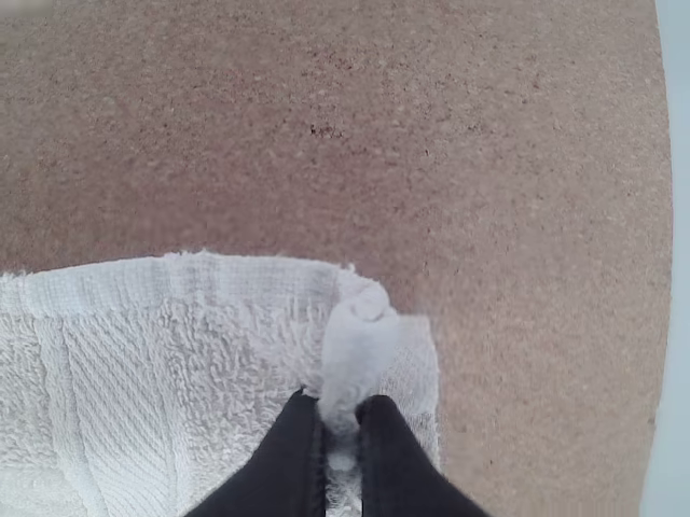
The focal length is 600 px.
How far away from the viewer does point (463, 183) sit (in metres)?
0.184

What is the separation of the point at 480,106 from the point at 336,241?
64 mm

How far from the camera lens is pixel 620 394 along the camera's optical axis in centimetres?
19.0

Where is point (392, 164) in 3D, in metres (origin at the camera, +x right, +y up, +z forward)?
(0.012, 0.033, 0.182)

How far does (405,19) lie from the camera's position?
0.180 m

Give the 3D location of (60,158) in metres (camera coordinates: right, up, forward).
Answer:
(-0.099, 0.039, 0.177)

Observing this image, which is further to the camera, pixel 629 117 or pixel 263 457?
pixel 629 117

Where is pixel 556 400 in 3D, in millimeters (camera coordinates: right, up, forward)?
(70, -44, 189)

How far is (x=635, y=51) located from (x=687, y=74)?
0.090 ft

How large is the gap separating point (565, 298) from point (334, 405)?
0.120 m

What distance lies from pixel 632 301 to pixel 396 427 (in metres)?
0.146

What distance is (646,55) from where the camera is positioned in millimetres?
186

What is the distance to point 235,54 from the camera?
178mm

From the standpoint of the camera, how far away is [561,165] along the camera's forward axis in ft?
0.607

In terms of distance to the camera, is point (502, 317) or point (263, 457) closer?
point (263, 457)

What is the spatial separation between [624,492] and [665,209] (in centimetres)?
10.9

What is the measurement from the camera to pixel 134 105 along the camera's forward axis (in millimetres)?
177

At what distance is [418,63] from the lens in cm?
18.1

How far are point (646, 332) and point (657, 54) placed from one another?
0.107m

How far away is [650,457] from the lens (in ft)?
0.633
